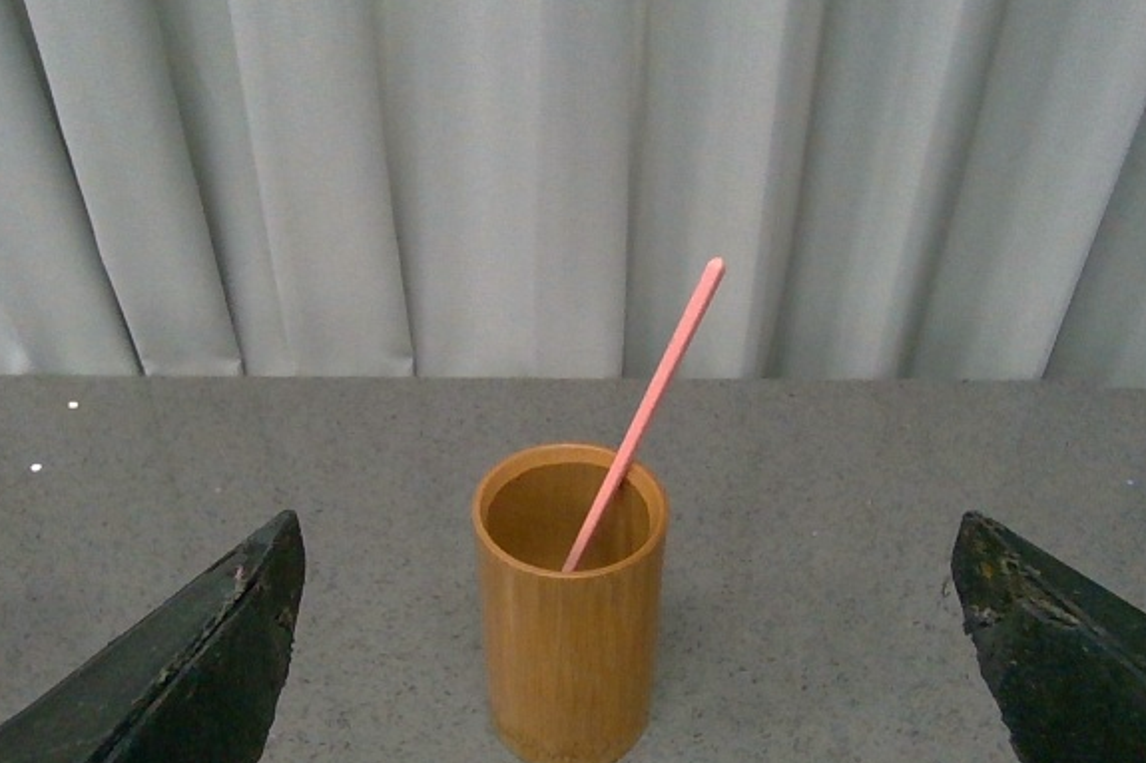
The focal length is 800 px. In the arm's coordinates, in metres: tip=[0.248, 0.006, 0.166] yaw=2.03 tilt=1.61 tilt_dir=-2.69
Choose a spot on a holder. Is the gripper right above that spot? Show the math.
Holder: pixel (571, 664)
Going straight down, the gripper lands: below the picture
Error right in the picture ~ -0.004 m
Error up in the picture ~ 0.144 m
Picture right, in the arm's axes = (cos(yaw), sin(yaw)) = (cos(2.03), sin(2.03)) = (-0.443, 0.896)
Picture up, in the arm's axes = (-sin(yaw), cos(yaw)) = (-0.896, -0.443)
Move = error right * picture right + error up * picture up = -0.004 * (-0.443, 0.896) + 0.144 * (-0.896, -0.443) = (-0.127, -0.067) m
Target = tip + move = (0.248, 0.006) + (-0.127, -0.067) = (0.121, -0.061) m
Distance to move = sqrt((-0.127)**2 + (-0.067)**2) = 0.144 m
Lined up (within 0.02 m)? 0.144 >= 0.02, so no
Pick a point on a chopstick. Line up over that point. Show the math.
Chopstick: pixel (656, 385)
Going straight down, the gripper lands: below the picture
Error right in the picture ~ 0.035 m
Error up in the picture ~ 0.211 m
Picture right, in the arm's axes = (cos(yaw), sin(yaw)) = (cos(2.03), sin(2.03)) = (-0.443, 0.896)
Picture up, in the arm's axes = (-sin(yaw), cos(yaw)) = (-0.896, -0.443)
Move = error right * picture right + error up * picture up = 0.035 * (-0.443, 0.896) + 0.211 * (-0.896, -0.443) = (-0.205, -0.062) m
Target = tip + move = (0.248, 0.006) + (-0.205, -0.062) = (0.043, -0.056) m
Distance to move = sqrt((-0.205)**2 + (-0.062)**2) = 0.214 m
Lined up already (within 0.02 m)? 0.214 >= 0.02, so no
